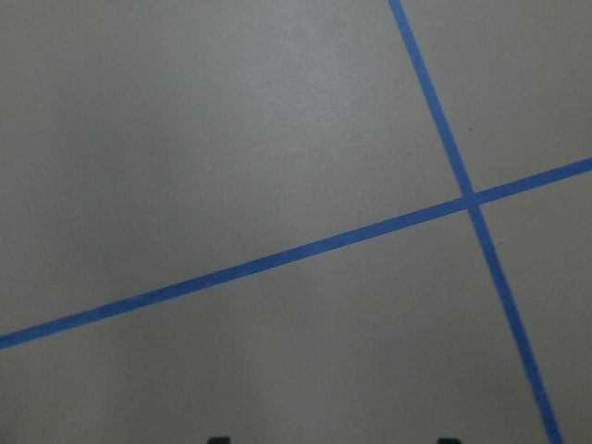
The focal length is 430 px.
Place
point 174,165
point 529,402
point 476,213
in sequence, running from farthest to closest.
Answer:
point 174,165
point 476,213
point 529,402

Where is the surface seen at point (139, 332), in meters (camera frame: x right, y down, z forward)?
(-0.121, 0.087, 0.329)

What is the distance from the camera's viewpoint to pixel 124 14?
1.363 ft

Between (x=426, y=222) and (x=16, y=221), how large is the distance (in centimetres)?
34.2

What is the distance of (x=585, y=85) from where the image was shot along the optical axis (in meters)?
0.368

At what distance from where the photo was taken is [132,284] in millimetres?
339

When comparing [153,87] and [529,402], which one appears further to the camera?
[153,87]

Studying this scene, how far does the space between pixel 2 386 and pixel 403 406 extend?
0.301 m

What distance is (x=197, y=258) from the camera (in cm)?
34.3

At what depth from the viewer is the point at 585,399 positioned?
30.0 centimetres

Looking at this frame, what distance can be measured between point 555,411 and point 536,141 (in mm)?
209

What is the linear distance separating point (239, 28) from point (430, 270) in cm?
28.1

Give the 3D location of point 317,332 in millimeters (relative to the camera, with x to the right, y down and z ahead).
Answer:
(16, 85, 322)

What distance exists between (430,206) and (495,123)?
95mm

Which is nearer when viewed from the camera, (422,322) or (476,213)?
(422,322)

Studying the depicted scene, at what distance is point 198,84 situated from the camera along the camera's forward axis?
0.388 metres

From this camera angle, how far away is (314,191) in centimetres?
35.3

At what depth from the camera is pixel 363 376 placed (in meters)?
0.312

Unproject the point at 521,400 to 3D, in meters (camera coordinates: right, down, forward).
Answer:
(0.159, 0.128, 0.301)

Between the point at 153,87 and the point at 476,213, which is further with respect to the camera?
the point at 153,87

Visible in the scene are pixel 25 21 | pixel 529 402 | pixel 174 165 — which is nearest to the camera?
pixel 529 402

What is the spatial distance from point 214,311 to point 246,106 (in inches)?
7.05

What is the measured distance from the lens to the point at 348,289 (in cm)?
33.0
